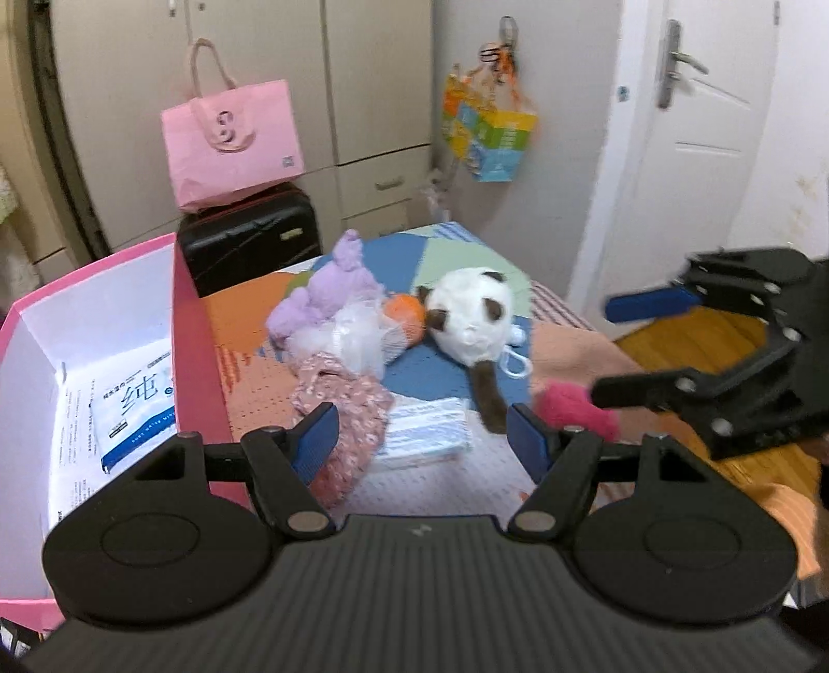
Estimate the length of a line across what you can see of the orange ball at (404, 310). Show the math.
Actual size ≈ 4.0 cm
Opposite edges: (393, 295), (423, 335)
Size in pixels = √((423 - 393)² + (335 - 295)²) = 50 px
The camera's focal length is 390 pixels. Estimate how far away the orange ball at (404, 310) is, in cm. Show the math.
Depth = focal length · actual size / size in pixels = 390 · 4.0 / 50 = 31.2 cm
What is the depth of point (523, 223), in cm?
97.2
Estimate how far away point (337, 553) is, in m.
0.050
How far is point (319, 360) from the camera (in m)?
0.257
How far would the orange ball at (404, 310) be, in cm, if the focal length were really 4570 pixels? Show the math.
Depth = focal length · actual size / size in pixels = 4570 · 4.0 / 50 = 365.6 cm
